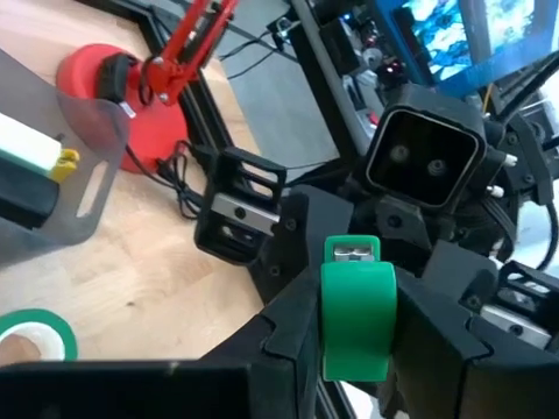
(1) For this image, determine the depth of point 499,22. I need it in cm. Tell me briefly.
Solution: 89 centimetres, roughly.
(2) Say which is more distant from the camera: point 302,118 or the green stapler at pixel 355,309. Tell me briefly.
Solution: I'd go with point 302,118.
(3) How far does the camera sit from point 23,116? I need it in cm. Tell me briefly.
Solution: 32 centimetres.
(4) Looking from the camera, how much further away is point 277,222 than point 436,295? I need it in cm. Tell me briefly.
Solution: Estimated 10 centimetres.
